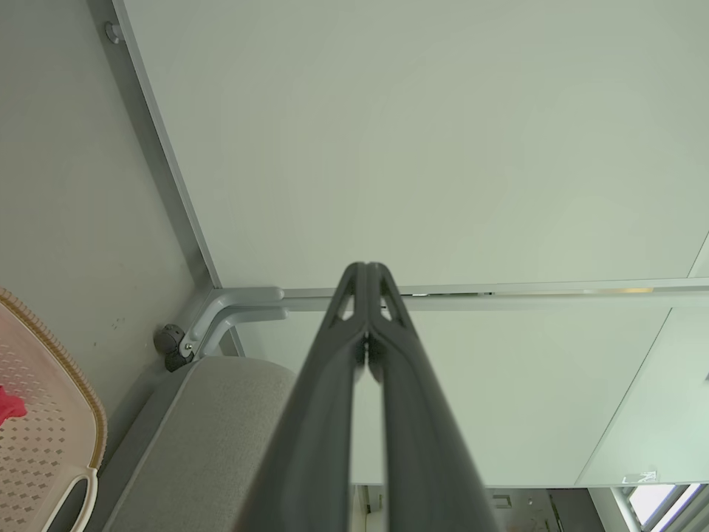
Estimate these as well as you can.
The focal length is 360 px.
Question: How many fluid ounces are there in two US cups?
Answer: 16 fluid ounces

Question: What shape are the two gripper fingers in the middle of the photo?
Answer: Long and tapered

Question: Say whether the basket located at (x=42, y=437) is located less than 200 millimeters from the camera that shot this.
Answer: no

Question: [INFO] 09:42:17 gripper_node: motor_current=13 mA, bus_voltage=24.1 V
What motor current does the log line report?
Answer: 13 mA

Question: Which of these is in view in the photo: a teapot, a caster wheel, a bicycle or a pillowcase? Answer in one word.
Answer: Wheel

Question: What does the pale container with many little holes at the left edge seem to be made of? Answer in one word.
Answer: Plastic

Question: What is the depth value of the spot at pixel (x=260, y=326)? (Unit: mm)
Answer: 1009

